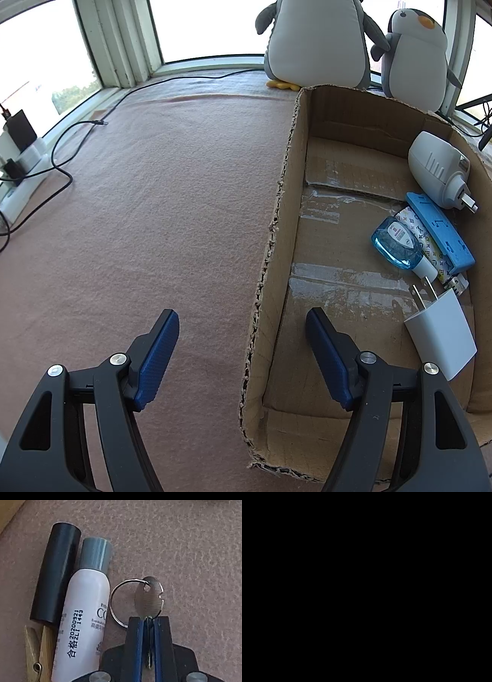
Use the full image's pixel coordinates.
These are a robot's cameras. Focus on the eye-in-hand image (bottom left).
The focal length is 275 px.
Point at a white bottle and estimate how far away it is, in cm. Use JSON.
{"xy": [83, 623], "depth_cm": 11.1}
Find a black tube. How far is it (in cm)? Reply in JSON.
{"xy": [57, 579], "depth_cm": 12.5}
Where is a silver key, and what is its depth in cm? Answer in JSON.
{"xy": [149, 596], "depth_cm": 13.1}
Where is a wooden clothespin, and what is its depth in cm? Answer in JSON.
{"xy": [42, 659], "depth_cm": 11.2}
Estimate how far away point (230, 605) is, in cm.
13.1
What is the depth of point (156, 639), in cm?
10.2
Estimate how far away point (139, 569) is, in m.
0.140
